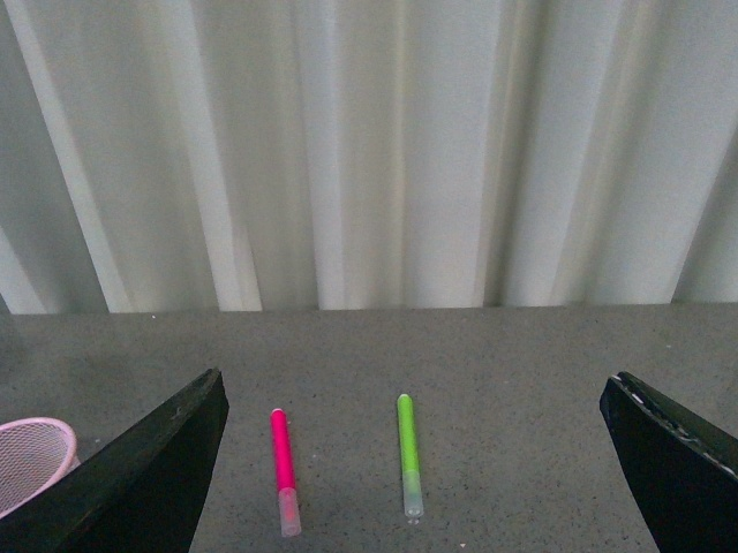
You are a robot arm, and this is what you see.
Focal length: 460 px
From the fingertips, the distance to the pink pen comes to 37.1 cm.
